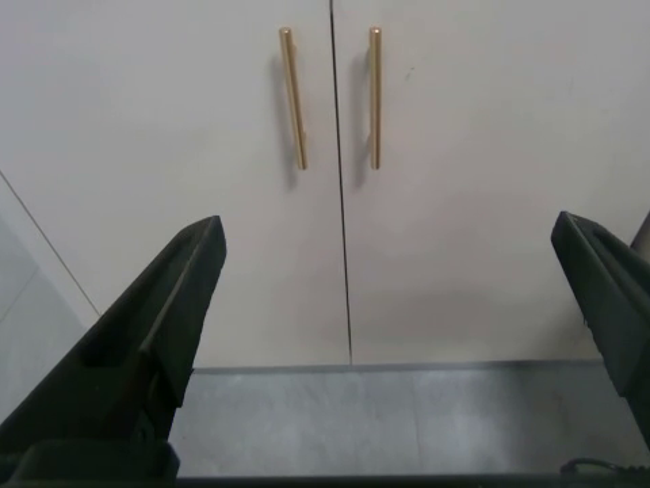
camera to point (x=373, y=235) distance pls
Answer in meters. 0.563
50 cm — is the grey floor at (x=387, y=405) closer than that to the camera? no
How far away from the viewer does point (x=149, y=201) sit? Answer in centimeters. 53.3
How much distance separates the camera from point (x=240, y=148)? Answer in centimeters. 47.6
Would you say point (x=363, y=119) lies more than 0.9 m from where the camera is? no
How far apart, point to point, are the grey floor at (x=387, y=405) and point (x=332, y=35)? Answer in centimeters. 66.1
